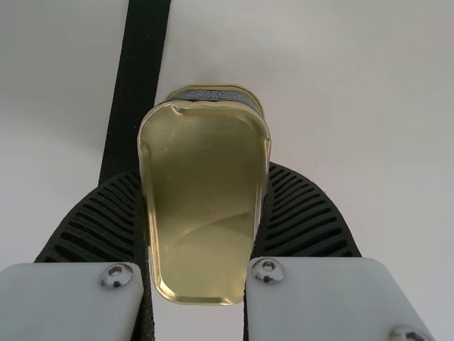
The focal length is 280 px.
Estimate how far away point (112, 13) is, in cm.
16.6
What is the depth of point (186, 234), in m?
0.106
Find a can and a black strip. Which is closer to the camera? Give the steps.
Can: pixel (203, 140), depth: about 9.5 cm
Black strip: pixel (145, 28), depth: about 16.9 cm
Depths: 9.5 < 16.9
Closer to the camera: can
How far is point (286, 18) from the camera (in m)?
0.184
